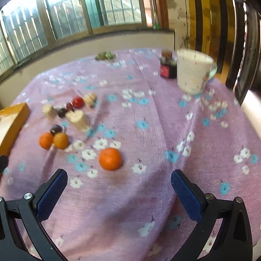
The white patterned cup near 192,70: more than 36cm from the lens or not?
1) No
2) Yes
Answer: 1)
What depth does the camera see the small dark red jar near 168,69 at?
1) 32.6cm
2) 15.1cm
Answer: 1)
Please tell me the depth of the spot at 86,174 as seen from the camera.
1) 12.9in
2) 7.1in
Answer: 2)
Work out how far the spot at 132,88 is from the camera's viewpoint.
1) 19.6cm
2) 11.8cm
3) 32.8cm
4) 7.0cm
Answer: 3)
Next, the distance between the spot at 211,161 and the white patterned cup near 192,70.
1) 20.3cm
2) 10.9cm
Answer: 1)
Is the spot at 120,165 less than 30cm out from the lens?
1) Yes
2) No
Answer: 1)
